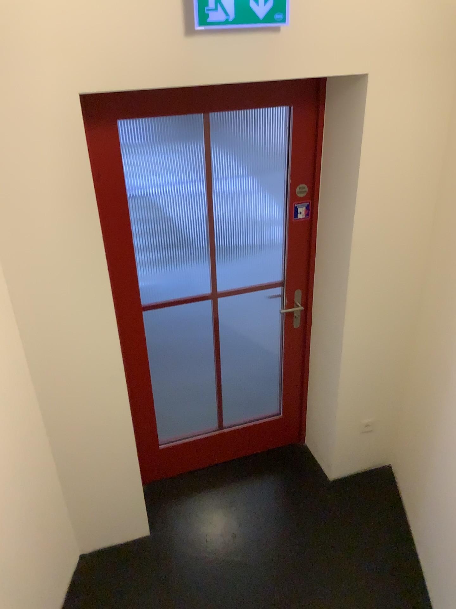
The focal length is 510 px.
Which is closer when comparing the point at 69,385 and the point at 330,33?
the point at 330,33

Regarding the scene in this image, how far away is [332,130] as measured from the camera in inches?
84.6

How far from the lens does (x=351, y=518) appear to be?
2.65 meters

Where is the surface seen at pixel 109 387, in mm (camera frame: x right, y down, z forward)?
(-493, 376, 2129)

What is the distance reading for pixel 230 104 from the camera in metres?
2.04

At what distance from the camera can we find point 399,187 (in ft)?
6.97

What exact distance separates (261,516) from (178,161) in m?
2.48

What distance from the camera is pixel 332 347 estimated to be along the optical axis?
2486mm

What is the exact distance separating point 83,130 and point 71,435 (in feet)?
4.13

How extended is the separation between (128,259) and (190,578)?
1.51 metres

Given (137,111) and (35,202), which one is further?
(137,111)

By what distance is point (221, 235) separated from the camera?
3.99 m

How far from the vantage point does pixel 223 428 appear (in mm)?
3004

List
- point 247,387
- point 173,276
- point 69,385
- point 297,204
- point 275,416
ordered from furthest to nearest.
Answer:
point 173,276 → point 247,387 → point 275,416 → point 297,204 → point 69,385

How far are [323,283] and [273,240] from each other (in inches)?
41.3

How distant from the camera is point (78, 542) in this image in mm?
2455

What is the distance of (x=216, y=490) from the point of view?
2.84 meters

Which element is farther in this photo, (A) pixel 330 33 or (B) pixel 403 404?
(B) pixel 403 404

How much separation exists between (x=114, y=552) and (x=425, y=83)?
254 cm

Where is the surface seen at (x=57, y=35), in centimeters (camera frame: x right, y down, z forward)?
(-50, -77, 150)

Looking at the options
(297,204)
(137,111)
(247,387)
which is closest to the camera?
(137,111)

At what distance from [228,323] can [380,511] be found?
187 cm

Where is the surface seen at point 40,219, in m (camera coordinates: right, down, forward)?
(-0.63, -0.27, 1.73)
